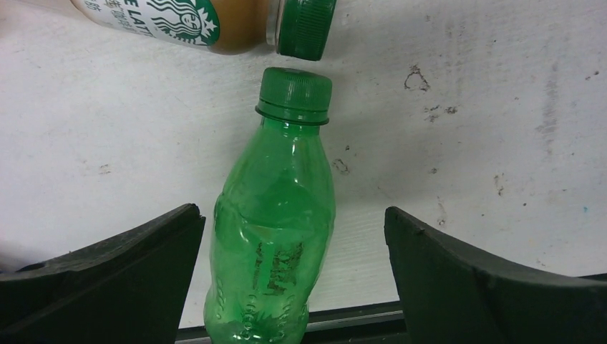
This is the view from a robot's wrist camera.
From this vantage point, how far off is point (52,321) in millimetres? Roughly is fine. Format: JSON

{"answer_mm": 62}

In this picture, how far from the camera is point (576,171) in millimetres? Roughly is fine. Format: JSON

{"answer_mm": 169}

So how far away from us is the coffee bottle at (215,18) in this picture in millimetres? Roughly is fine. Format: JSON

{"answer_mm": 105}

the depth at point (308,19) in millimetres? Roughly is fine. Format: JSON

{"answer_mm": 108}

